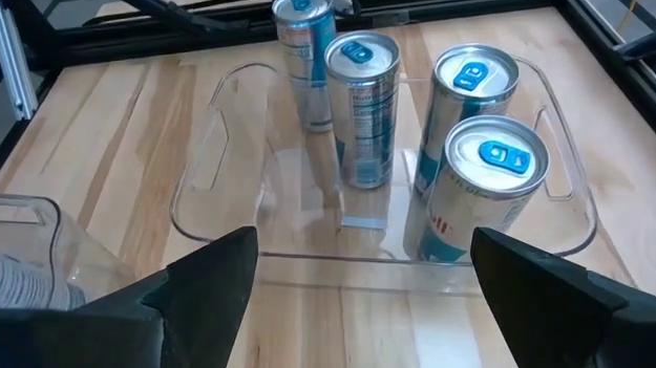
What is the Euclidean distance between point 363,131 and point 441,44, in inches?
11.1 in.
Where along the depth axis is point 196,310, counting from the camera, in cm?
7.0 cm.
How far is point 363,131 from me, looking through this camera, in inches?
9.7 in.
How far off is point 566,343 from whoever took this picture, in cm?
6.8 cm.
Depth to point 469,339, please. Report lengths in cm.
25.2 cm.
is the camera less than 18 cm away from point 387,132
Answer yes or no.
No.
